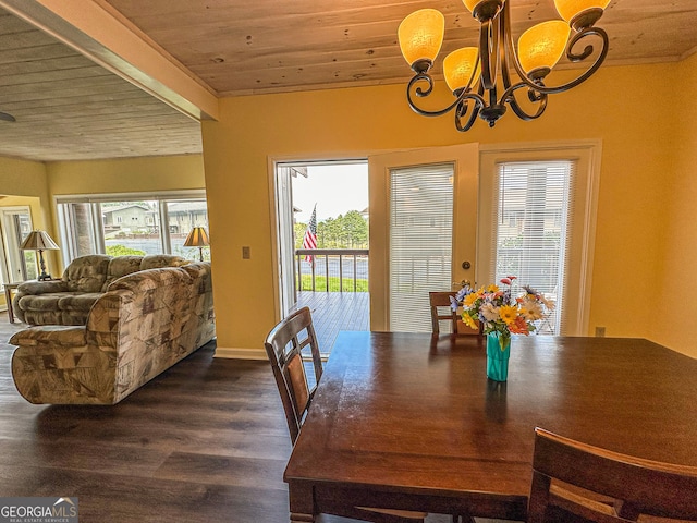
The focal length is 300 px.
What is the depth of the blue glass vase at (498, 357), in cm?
117.0
